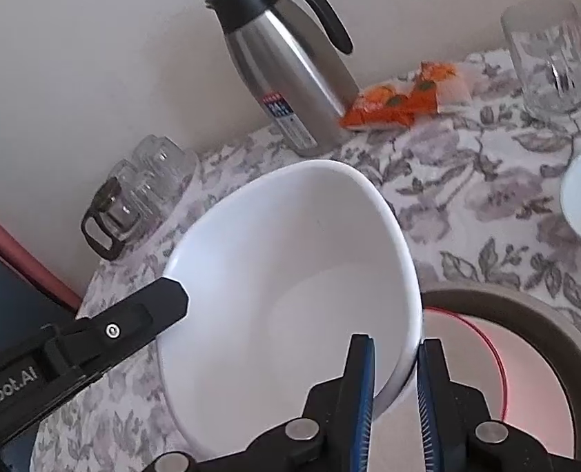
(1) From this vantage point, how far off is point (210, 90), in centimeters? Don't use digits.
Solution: Seventy-four centimetres
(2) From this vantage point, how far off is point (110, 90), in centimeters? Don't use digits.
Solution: Eighty centimetres
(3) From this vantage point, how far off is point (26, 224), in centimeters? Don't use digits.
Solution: One hundred thirty-four centimetres
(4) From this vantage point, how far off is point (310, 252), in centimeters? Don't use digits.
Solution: Nineteen centimetres
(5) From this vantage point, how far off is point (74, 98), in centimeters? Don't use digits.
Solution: Eighty-four centimetres
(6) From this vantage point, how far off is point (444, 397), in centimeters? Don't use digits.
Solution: Nine centimetres
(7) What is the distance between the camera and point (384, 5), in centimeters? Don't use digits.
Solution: Fifty-four centimetres
